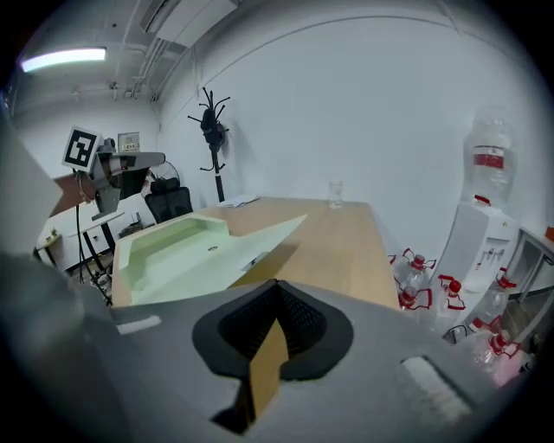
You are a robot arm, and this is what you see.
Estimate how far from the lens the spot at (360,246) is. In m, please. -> around 0.307 m
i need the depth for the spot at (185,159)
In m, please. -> around 1.534 m
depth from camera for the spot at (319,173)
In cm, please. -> around 77.5 cm
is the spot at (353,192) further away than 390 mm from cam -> yep
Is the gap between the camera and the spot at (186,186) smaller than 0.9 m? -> nope
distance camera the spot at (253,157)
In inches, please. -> around 39.0 in
